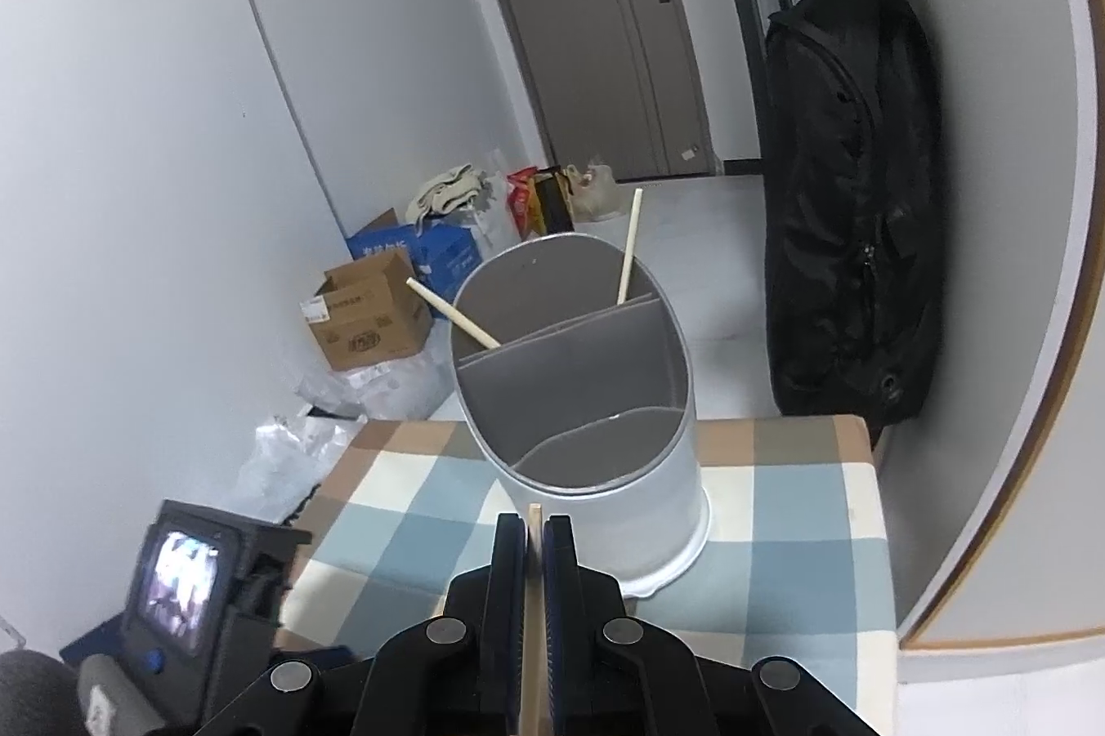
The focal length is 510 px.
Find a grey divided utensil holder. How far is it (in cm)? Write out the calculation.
Pixel: (583, 406)
Edge pixels: (532, 240), (640, 597)
Size in the image = sqrt((640 - 532)^2 + (597 - 240)^2) = 373 px
True size ≈ 20.2 cm
Depth = focal length * true size / size in the image = 510 * 20.2 / 373 = 27.6 cm
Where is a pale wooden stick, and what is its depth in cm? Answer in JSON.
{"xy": [469, 325], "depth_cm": 25.0}
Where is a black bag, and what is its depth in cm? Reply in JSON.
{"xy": [855, 162], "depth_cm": 27.1}
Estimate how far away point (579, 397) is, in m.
0.266
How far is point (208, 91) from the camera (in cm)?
85.3
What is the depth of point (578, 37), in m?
1.938
